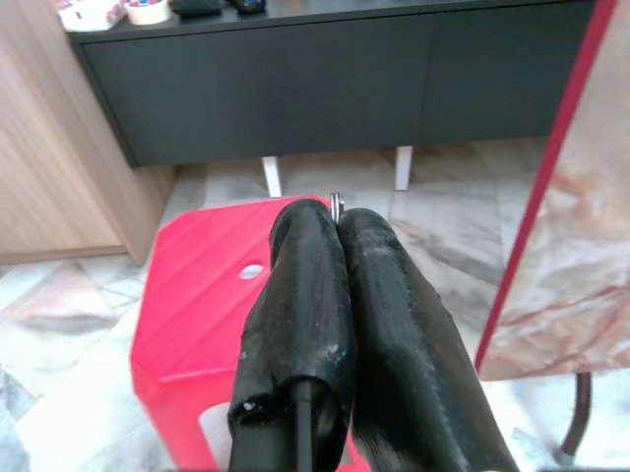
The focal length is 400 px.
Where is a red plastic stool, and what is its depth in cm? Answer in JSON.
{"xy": [212, 306], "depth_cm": 44.5}
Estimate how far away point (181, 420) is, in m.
0.436
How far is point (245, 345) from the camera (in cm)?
6.2
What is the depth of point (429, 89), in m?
0.957
